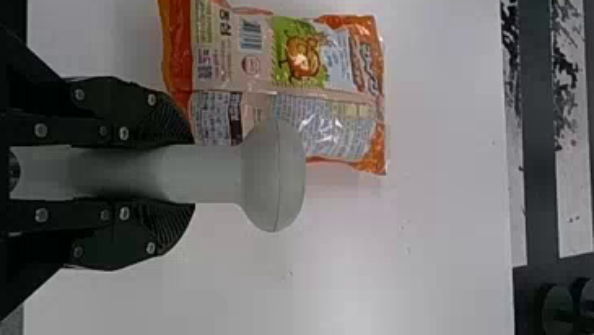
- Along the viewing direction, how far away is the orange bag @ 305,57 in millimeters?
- 297 mm
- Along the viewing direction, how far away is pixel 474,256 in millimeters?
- 490 mm
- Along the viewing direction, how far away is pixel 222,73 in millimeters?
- 270 mm
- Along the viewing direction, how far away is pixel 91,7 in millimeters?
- 288 mm
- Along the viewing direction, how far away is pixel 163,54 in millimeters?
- 283 mm
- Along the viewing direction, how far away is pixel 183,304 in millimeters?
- 308 mm
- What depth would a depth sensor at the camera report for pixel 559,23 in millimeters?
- 2077 mm
